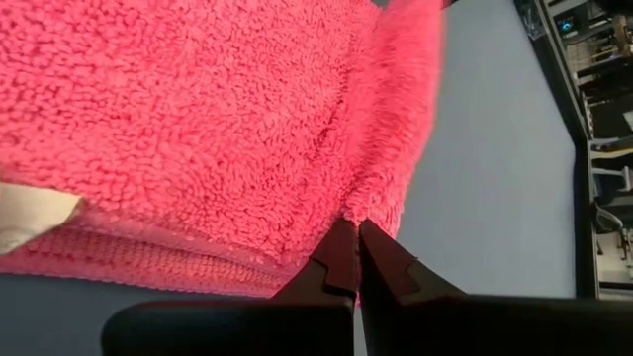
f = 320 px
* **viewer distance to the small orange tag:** No small orange tag in view.
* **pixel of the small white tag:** x=29, y=220
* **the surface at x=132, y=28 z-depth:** 0.096 meters.
